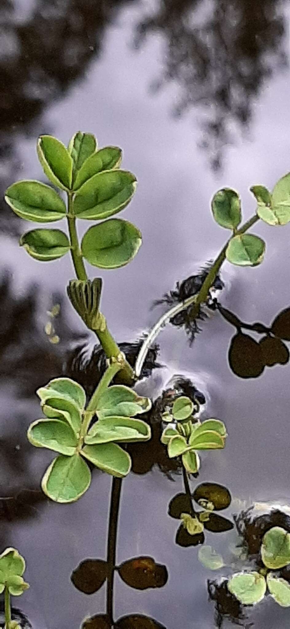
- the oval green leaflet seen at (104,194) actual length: 2.0 cm.
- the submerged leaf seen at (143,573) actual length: 1.5 cm.
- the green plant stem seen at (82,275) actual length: 6.2 cm.
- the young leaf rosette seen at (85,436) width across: 3.8 cm.
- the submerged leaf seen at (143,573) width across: 1.0 cm.
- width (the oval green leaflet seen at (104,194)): 1.3 cm.
